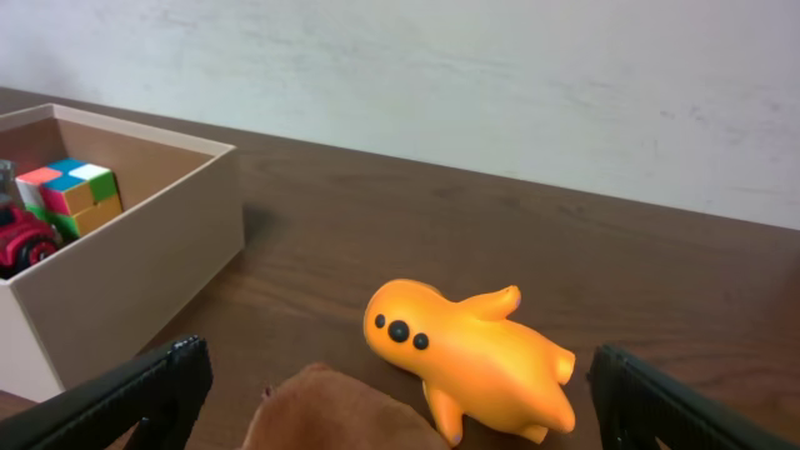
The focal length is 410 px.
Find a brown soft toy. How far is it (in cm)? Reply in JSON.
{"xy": [323, 413], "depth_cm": 19.3}
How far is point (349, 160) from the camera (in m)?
0.593
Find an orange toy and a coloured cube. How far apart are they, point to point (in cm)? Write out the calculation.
Orange toy: pixel (490, 366), depth: about 23.6 cm
Coloured cube: pixel (68, 189), depth: about 34.0 cm
Gap in the image plane: about 35.1 cm
Depth gap = 34.0 - 23.6 = 10.4 cm
Distance = sqrt(gap in the image plane^2 + depth gap^2) = sqrt(35.1^2 + 10.4^2) = 36.6 cm
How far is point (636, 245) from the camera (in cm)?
49.3
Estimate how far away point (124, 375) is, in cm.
7.4
